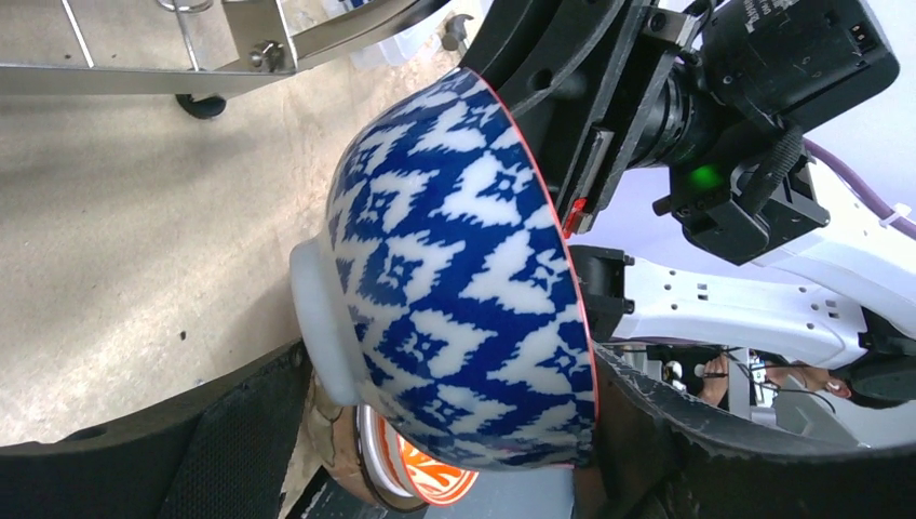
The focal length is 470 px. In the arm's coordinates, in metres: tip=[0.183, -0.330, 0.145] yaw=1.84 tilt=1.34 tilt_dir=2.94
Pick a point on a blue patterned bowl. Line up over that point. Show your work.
Blue patterned bowl: at (456, 346)
Going straight down, the gripper lands at: (174, 348)
Error right in the picture: about -0.046 m (as if seen from straight overhead; perspective puts the point's pixel right of the landing spot)
Error up in the picture: about -0.004 m
Picture right, in the arm's axes = (cos(yaw), sin(yaw)) = (cos(1.84), sin(1.84)) = (-0.266, 0.964)
Picture up, in the arm's axes = (-sin(yaw), cos(yaw)) = (-0.964, -0.266)
Move = error right * picture right + error up * picture up = -0.046 * (-0.266, 0.964) + (-0.004) * (-0.964, -0.266) = (0.016, -0.043) m
Target = tip + move = (0.183, -0.330) + (0.016, -0.043) = (0.199, -0.373) m
Distance to move = sqrt(0.016^2 + (-0.043)^2) = 0.046 m
Lined up before moving (within 0.02 m)? 0.046 >= 0.02, so no
